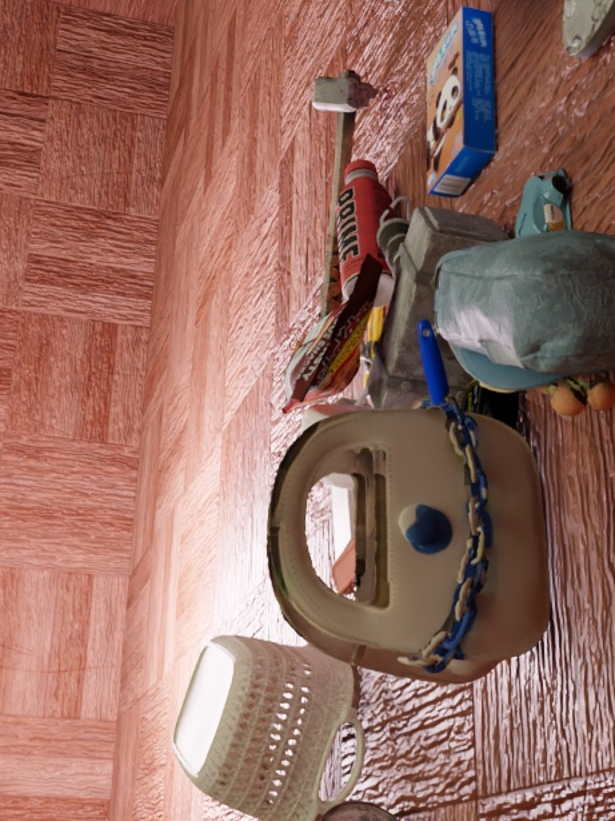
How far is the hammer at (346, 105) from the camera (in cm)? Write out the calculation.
Edges: (327, 75), (327, 314)
Real size parallel to the image plane ≈ 27.5 cm
Size in pixels = 314 - 75 = 239 px
Focal length ≈ 1220 px
Distance from the camera = focal length · real size / size in pixels = 1220 · 27.5 / 239 = 140.4 cm
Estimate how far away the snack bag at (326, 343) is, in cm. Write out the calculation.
Edges: (383, 270), (284, 407)
Real size parallel to the image plane ≈ 15.0 cm
Size in pixels = √((383 - 284)² + (407 - 270)²) = 169 px
Distance from the camera = focal length · real size / size in pixels = 1220 · 15.0 / 169 = 108.3 cm
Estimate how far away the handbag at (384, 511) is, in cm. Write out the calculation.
Edges: (267, 547), (549, 547)
Real size parallel to the image plane ≈ 19.8 cm
Size in pixels = 549 - 267 = 282 px
Distance from the camera = focal length · real size / size in pixels = 1220 · 19.8 / 282 = 85.7 cm
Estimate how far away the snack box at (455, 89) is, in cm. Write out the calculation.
Edges: (460, 8), (460, 196)
Real size parallel to the image plane ≈ 17.1 cm
Size in pixels = 196 - 8 = 188 px
Distance from the camera = focal length · real size / size in pixels = 1220 · 17.1 / 188 = 111.0 cm
